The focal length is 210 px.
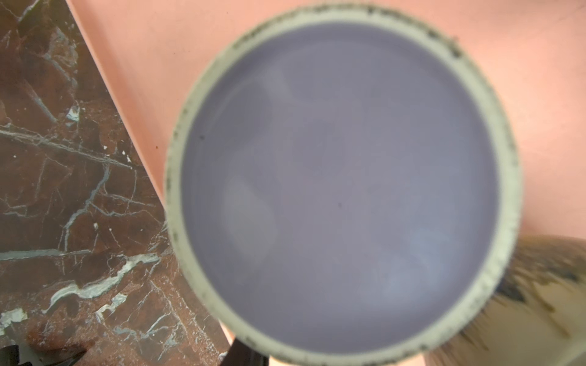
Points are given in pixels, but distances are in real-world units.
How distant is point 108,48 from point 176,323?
0.19 metres

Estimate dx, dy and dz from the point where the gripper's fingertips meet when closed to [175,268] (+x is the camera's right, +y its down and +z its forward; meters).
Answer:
(-0.087, 0.010, 0.060)

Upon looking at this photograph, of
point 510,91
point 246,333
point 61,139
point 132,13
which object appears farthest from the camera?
point 61,139

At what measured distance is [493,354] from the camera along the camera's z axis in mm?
68

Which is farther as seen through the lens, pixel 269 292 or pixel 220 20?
pixel 220 20

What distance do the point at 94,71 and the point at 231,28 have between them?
0.11 m

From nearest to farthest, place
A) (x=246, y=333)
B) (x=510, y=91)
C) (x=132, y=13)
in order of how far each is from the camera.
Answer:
(x=246, y=333), (x=510, y=91), (x=132, y=13)

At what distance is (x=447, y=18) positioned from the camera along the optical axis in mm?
110

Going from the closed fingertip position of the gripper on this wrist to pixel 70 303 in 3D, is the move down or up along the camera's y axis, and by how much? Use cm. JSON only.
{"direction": "down", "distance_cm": 4.3}

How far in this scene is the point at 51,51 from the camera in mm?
148

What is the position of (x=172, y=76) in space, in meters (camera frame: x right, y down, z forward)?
(-0.078, -0.065, 0.135)

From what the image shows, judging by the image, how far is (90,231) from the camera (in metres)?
0.16

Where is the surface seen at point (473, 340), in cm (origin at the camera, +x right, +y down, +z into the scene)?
(6.6, 5.4, 7.5)

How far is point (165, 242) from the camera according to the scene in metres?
0.15

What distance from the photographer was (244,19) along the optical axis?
125 mm

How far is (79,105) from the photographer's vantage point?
150 mm

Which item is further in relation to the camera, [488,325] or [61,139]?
[61,139]

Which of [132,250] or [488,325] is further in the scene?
[132,250]

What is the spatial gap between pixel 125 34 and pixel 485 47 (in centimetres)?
21.6

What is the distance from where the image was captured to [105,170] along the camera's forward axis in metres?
0.15

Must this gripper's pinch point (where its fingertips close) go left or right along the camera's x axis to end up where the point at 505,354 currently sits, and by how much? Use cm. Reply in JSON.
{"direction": "right", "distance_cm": 6.9}

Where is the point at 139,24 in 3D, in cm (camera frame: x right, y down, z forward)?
(-10.0, -9.6, 13.4)

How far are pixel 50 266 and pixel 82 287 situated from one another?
33 millimetres

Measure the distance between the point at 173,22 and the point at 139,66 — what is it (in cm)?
3.6

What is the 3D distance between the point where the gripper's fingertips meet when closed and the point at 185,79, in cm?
13.9

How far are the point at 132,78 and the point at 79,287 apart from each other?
164 millimetres

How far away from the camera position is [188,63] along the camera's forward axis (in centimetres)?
13.2
